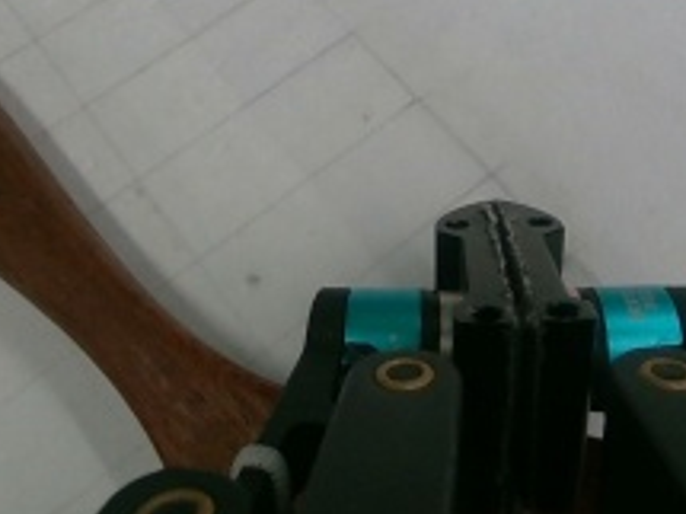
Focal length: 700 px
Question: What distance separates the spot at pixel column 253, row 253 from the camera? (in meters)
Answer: 0.117 m.

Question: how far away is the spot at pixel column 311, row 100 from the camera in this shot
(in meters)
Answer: 0.126 m, roughly.

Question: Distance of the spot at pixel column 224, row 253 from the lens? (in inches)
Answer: Roughly 4.6 in.

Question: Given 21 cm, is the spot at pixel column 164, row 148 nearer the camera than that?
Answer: Yes.

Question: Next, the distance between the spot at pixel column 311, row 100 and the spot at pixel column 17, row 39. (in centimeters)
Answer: Looks like 6.0 cm.

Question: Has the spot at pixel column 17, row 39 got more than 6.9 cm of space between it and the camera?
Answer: Yes.

